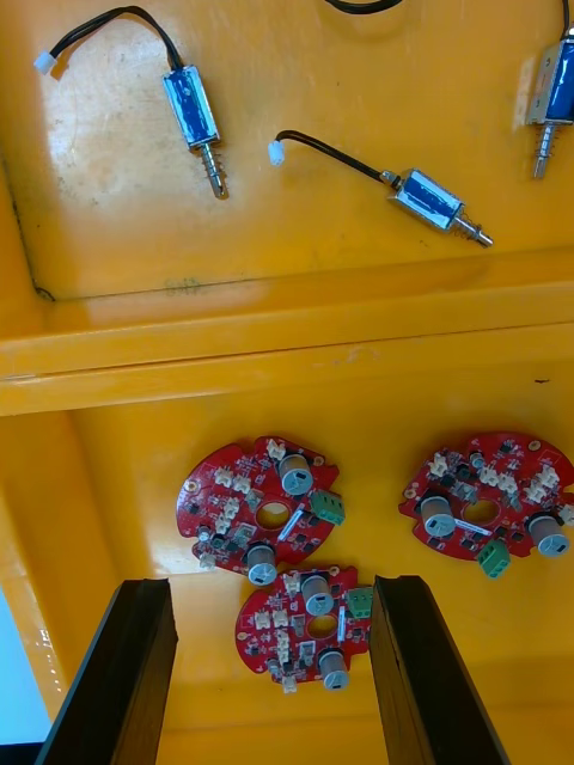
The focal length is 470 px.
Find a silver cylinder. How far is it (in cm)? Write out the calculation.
Location: (317, 595)
Edge pixels: (312, 577), (323, 615)
Span in pixels = √((323 - 312)² + (615 - 577)²) = 40 px
Actual span ≈ 2.2 cm
Depth = focal length × actual span / span in pixels = 470 × 2.2 / 40 = 25.9 cm
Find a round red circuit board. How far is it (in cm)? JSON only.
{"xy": [268, 623], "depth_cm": 28.0}
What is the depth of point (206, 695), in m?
0.323
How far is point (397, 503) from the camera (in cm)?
27.1
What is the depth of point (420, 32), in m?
0.200
